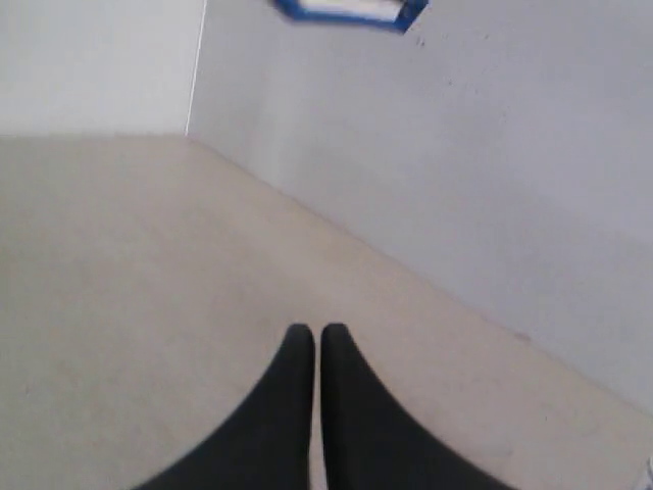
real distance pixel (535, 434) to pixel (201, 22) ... 90.4 centimetres
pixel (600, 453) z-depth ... 51.8 centimetres
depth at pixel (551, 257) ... 65.0 centimetres
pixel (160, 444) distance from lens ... 40.9 centimetres
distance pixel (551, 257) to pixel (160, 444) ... 50.5 centimetres
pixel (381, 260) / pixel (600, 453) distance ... 40.3 centimetres
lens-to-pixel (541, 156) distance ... 63.8 centimetres
